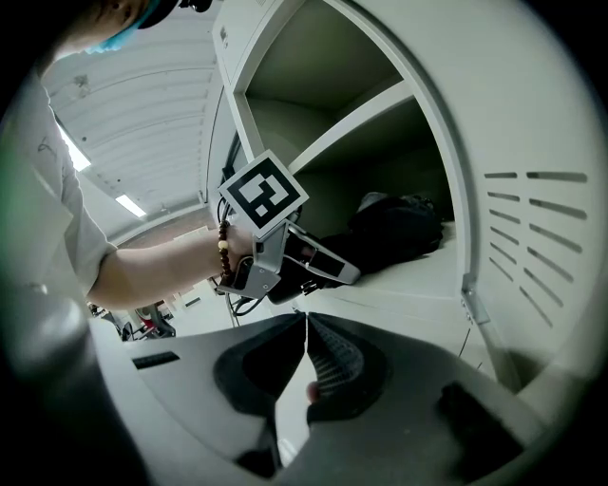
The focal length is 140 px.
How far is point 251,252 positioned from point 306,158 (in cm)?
18.0

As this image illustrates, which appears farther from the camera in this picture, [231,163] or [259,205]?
[231,163]

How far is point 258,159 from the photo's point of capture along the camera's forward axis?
12.3 cm

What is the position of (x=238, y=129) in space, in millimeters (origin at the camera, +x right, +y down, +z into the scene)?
(-138, -235, 237)

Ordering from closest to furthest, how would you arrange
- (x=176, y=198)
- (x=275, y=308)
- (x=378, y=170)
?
(x=378, y=170), (x=275, y=308), (x=176, y=198)

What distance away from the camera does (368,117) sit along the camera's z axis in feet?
0.421

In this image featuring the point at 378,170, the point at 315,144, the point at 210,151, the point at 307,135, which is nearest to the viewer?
the point at 315,144

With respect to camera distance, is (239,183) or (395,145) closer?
(239,183)

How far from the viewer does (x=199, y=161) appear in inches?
88.97

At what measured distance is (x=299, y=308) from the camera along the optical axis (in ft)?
4.801

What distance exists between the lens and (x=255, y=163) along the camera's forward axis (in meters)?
0.123

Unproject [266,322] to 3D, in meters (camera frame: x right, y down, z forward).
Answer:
(-0.026, 0.053, 0.086)

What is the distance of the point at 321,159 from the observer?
24.0 cm

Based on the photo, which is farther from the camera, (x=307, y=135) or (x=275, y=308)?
(x=275, y=308)

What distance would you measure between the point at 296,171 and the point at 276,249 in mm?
183

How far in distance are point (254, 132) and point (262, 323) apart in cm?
31.6

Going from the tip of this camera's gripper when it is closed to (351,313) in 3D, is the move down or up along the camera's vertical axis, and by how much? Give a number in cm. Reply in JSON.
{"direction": "down", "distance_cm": 5.9}

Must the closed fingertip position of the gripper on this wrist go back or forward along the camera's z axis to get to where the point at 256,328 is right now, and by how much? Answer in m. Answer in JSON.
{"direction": "back", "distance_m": 0.033}

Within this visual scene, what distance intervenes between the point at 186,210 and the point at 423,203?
15.346ft

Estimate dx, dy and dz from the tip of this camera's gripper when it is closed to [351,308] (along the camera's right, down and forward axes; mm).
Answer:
(77, 46, 93)

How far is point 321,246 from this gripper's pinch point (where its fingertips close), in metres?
0.074

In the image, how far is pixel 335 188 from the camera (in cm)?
38.2

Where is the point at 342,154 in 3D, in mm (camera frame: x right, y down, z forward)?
(72, -171, 249)

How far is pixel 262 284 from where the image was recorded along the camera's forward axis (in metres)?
0.167

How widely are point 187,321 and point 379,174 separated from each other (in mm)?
3612

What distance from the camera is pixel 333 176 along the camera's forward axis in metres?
0.384

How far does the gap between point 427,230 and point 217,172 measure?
355.1 cm
